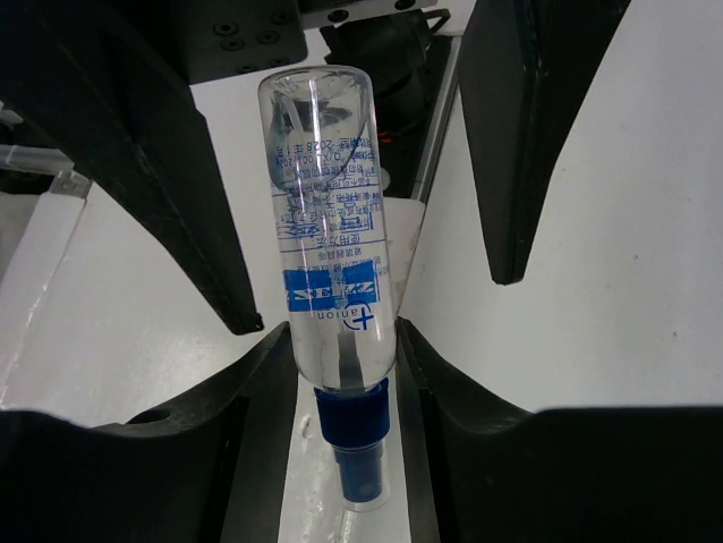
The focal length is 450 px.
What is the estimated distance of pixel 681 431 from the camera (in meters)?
0.032

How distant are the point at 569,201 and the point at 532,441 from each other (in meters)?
0.396

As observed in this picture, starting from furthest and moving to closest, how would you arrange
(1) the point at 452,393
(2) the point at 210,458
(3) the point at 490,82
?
(3) the point at 490,82 > (1) the point at 452,393 > (2) the point at 210,458

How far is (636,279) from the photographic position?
34.9 centimetres

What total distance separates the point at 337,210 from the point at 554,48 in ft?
0.200

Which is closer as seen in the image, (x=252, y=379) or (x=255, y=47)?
(x=252, y=379)

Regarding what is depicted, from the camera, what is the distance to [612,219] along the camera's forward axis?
0.370 metres

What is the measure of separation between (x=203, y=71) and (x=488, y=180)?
88 millimetres

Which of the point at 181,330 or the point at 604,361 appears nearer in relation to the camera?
the point at 604,361

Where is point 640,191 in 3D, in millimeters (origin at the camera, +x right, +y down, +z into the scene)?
(233, -67, 369)

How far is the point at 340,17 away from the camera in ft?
0.431

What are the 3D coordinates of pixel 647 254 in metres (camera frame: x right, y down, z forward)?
(0.228, -0.014, 0.352)

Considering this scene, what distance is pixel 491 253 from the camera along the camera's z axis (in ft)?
0.446

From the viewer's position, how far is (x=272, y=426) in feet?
0.330

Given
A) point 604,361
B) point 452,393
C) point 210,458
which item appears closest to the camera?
point 210,458

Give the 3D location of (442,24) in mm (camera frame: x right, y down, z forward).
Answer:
(90, -274, 494)

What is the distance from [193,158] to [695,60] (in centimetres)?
45.7

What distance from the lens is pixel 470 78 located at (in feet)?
0.404

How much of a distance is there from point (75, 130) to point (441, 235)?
0.362 metres

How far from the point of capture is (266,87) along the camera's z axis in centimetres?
12.1

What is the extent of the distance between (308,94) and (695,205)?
364 mm

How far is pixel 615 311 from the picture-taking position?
348mm

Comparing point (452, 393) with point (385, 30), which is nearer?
point (452, 393)
